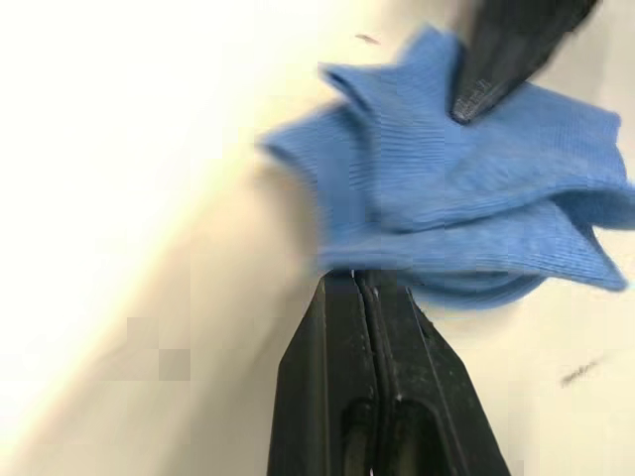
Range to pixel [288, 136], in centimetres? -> 10.8 centimetres
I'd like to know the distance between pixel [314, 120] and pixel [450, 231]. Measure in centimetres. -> 5.0 centimetres
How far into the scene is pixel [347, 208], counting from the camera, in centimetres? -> 10.2 centimetres
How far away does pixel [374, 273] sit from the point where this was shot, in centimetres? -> 8.3 centimetres
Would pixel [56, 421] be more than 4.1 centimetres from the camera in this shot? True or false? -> true
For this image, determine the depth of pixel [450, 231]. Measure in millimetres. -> 99 millimetres
